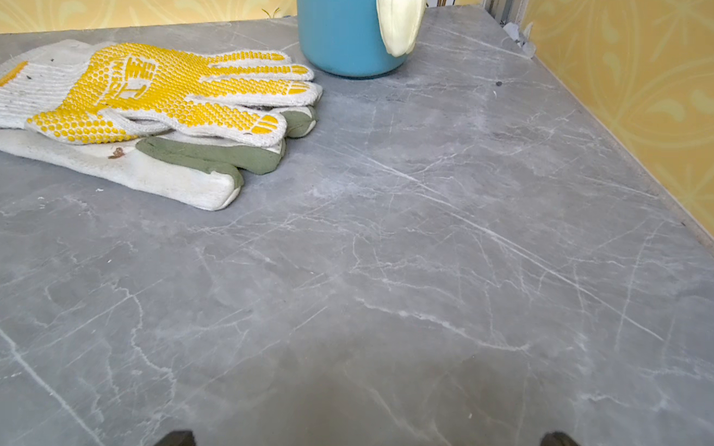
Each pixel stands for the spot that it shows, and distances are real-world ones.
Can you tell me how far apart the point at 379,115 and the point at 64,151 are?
0.716ft

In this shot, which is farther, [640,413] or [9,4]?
[9,4]

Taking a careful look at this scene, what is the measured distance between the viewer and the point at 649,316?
0.188 m

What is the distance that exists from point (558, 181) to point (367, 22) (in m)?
0.177

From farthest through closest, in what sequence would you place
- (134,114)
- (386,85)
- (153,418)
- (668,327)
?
1. (386,85)
2. (134,114)
3. (668,327)
4. (153,418)

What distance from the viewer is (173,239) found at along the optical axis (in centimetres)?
21.0

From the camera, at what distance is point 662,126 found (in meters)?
0.314

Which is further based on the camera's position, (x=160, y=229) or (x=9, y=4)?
(x=9, y=4)

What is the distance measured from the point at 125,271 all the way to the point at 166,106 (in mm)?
115

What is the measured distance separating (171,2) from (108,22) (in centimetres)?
6.8

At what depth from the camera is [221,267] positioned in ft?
0.655

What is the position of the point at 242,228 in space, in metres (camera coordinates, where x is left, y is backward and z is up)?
(0.067, -0.217, -0.004)

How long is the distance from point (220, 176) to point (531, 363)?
0.196 meters

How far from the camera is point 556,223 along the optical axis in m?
0.228

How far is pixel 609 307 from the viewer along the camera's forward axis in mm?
191

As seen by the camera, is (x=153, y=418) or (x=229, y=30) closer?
(x=153, y=418)

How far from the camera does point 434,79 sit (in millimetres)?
332

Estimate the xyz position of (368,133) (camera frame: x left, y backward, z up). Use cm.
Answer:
(-0.9, -27.9, 6.1)

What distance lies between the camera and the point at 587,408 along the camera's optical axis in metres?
0.158

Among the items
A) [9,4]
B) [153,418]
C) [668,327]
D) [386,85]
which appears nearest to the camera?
[153,418]

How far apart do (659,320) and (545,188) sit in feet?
0.313

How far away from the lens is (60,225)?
0.215 meters

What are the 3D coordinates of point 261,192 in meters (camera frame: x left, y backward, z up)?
(0.061, -0.237, 0.018)
